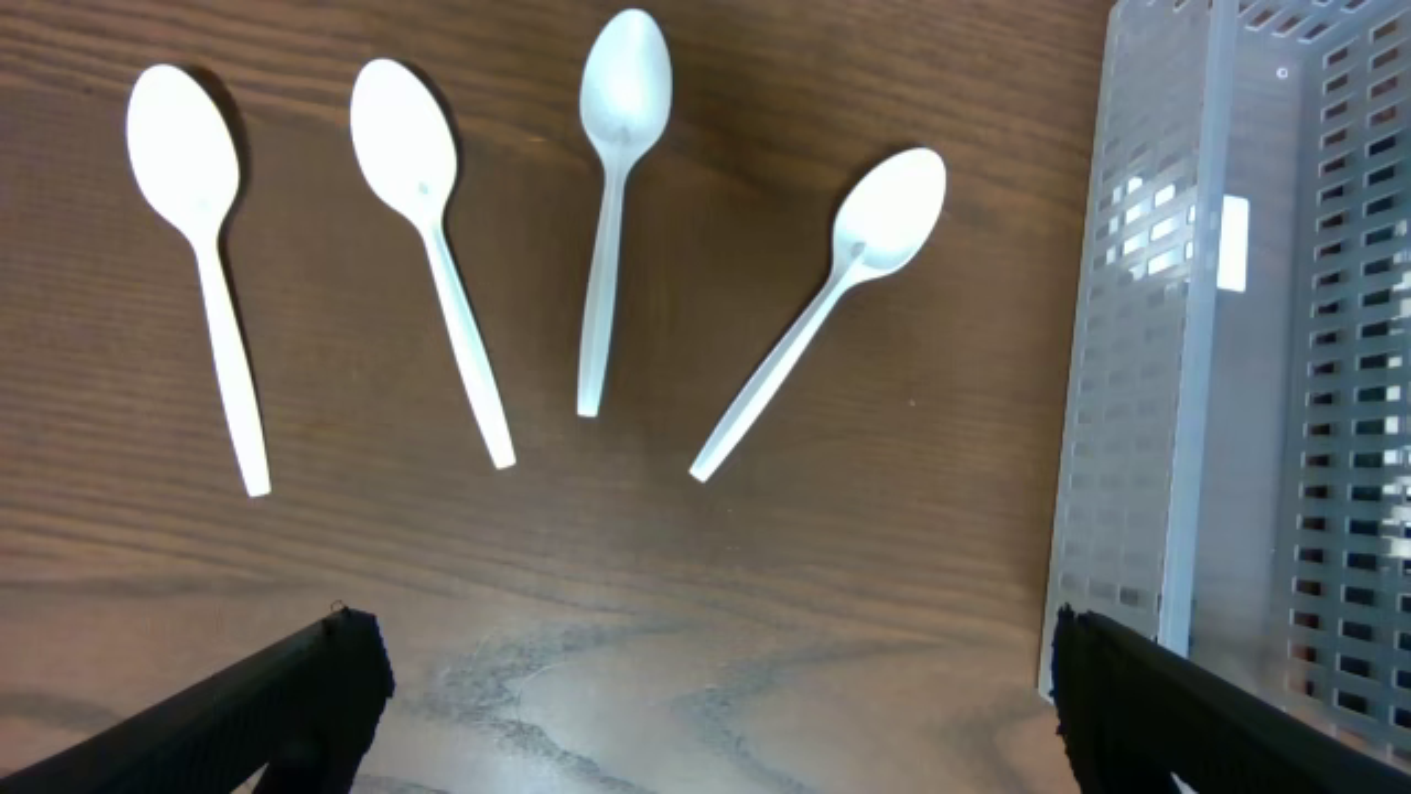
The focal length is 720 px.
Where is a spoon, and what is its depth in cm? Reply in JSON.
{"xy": [889, 210], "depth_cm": 30.4}
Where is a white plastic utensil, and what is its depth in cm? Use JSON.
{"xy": [184, 157], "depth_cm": 27.9}
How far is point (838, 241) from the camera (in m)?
0.31
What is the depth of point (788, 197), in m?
0.31
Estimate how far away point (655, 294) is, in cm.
30.0
